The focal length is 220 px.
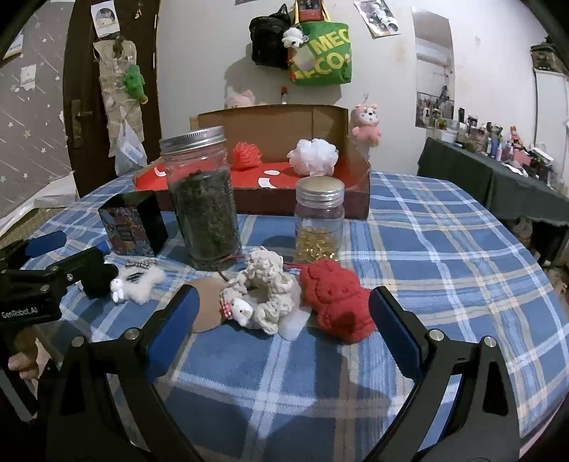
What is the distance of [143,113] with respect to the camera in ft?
3.679

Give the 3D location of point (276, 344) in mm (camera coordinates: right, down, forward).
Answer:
(-4, 79, 132)

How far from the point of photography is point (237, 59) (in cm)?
104.3

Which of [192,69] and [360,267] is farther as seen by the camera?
[192,69]

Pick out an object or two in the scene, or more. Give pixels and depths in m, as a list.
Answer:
- red knitted scrunchie (334,304): 0.132 m
- brown disc (206,306): 0.156 m
- cream knitted scrunchie (270,291): 0.142 m
- blue plaid cloth (445,249): 0.205 m

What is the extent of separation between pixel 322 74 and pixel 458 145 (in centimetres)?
85.5

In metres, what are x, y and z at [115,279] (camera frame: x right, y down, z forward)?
(-0.155, 0.049, 0.155)

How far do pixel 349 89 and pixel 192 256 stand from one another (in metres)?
1.279

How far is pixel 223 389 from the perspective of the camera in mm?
102

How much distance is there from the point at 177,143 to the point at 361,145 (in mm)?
1289

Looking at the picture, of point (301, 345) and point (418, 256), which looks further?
point (418, 256)

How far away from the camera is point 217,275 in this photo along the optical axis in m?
0.190

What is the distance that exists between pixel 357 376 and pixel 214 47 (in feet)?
5.277

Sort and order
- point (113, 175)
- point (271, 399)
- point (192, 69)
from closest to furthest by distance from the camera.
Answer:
point (271, 399) < point (113, 175) < point (192, 69)

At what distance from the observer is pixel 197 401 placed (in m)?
0.093

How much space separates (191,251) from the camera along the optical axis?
191mm

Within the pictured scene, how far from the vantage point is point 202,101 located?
1.220 meters

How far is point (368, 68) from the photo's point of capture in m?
0.954
